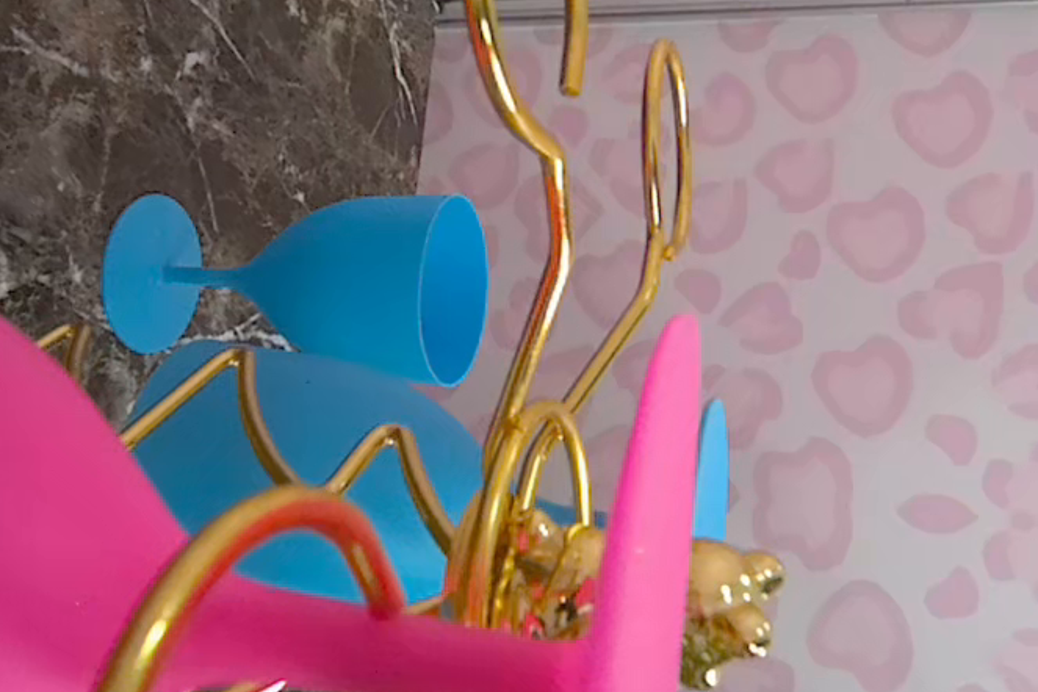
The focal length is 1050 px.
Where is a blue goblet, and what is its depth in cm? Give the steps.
Location: (367, 282)
Edges: (102, 291), (487, 291)
Size in pixels = 487 − 102 = 385 px
Real size ≈ 18.5 cm
Depth = focal length × real size / size in pixels = 1050 × 18.5 / 385 = 50.5 cm
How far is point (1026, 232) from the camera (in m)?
0.785
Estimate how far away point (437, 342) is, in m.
0.514
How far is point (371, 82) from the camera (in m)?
0.759
